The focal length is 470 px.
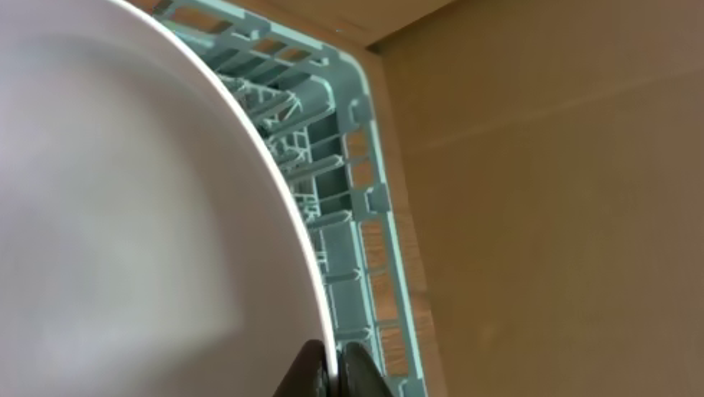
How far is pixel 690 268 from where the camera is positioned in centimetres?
47.5

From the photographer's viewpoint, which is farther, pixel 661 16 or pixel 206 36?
pixel 661 16

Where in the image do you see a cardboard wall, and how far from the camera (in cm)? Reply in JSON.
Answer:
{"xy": [595, 199], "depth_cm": 52.6}

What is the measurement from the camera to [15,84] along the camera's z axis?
104 millimetres

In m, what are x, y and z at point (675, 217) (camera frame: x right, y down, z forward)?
(0.327, 0.019, 0.482)

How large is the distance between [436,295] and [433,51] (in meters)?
0.33

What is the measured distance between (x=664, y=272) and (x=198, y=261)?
526mm

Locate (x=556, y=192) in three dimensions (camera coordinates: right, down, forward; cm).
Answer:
(23.6, -0.8, 54.8)

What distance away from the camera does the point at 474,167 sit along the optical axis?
607 mm

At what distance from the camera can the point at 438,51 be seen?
25.06 inches

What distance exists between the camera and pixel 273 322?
0.321ft

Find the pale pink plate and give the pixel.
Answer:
[78,227]

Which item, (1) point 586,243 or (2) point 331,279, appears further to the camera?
(1) point 586,243

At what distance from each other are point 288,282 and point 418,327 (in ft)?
1.79

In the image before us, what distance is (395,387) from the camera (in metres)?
0.42

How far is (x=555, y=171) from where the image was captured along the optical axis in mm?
550

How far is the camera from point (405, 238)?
639mm

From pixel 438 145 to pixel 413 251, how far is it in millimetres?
147

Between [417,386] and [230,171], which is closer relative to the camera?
[230,171]
